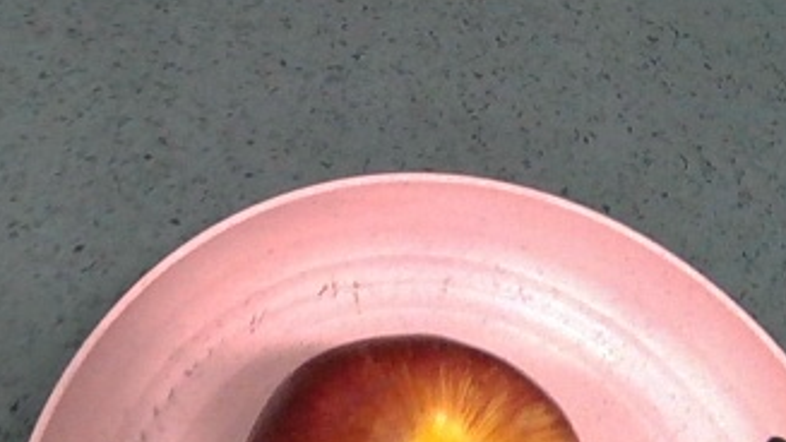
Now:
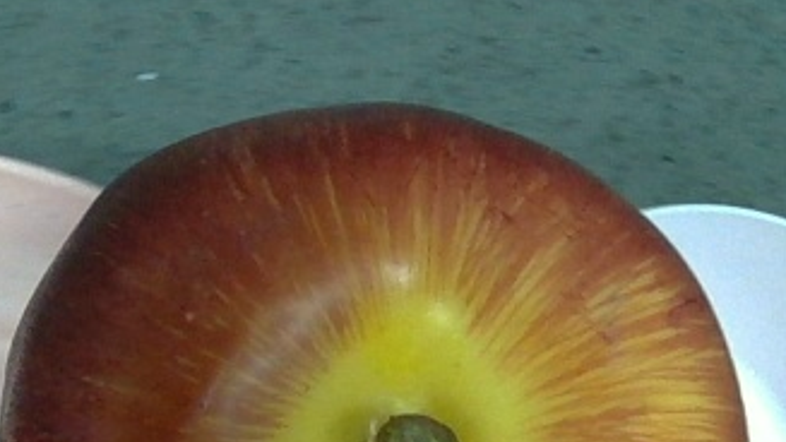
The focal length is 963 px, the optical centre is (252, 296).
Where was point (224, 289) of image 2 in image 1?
moved
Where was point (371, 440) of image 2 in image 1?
moved
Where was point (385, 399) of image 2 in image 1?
moved
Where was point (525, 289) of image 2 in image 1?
moved
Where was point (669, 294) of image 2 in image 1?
moved
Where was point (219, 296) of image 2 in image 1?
moved
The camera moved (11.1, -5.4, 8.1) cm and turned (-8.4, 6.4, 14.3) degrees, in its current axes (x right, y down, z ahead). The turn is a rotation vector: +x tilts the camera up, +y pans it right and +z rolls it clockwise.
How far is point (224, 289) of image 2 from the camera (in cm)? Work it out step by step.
Same point in image 1: it moved, so can't triangulate
Depth by eye: about 8.2 cm
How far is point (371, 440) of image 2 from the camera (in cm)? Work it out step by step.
Same point in image 1: it moved, so can't triangulate
Depth by eye: about 7.9 cm
